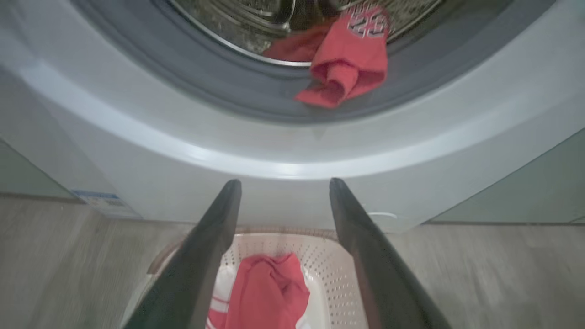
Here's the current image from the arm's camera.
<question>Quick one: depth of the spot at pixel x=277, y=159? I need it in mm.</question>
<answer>around 286 mm</answer>
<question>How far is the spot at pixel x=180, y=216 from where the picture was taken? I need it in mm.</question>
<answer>around 425 mm</answer>
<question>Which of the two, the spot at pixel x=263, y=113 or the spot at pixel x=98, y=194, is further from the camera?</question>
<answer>the spot at pixel x=98, y=194</answer>
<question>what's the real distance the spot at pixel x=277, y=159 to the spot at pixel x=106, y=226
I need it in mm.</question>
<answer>around 428 mm</answer>
